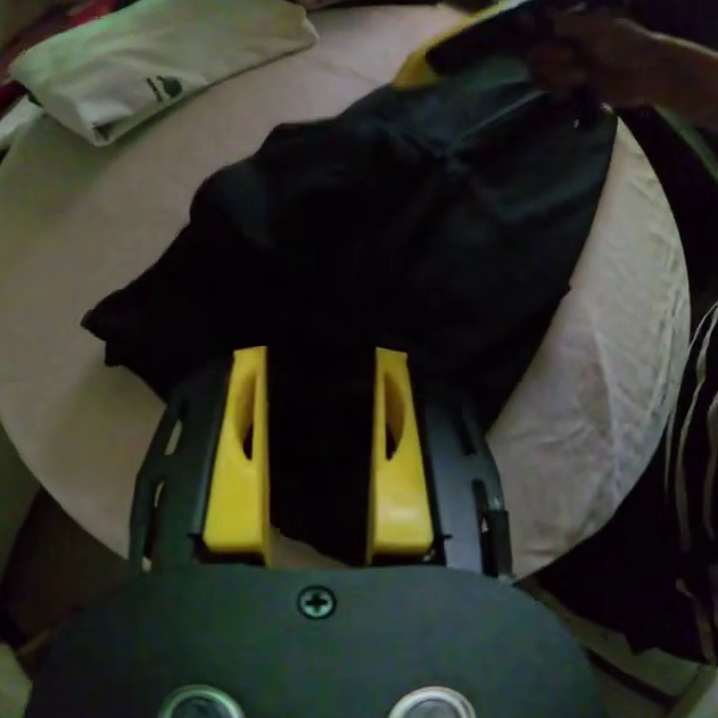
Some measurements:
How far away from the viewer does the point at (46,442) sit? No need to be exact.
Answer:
about 18 cm
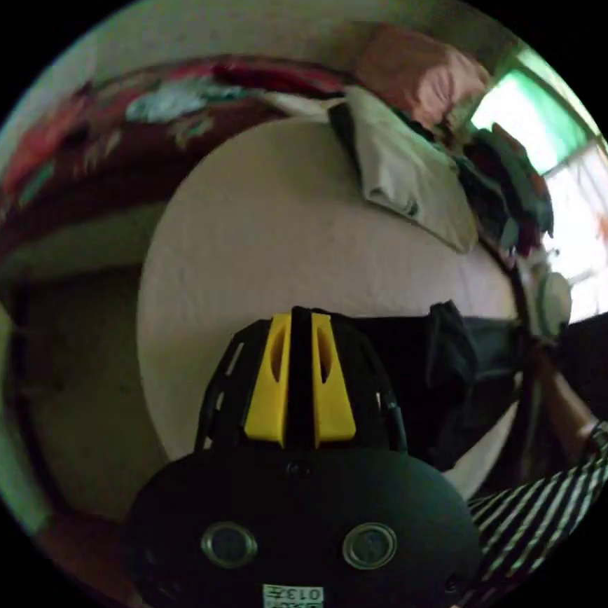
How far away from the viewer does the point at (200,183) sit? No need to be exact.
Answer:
about 22 cm
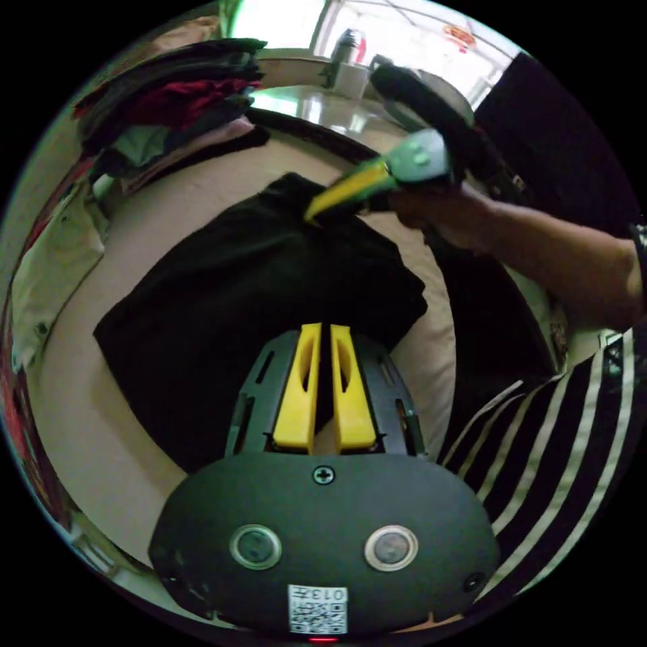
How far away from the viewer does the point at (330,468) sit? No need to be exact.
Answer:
about 5 cm
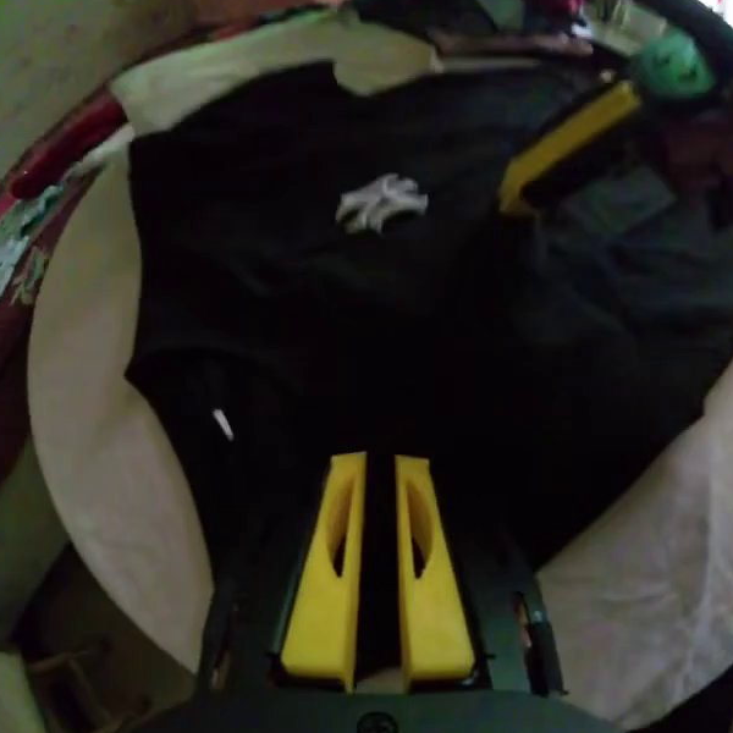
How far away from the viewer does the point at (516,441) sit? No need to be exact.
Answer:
about 18 cm
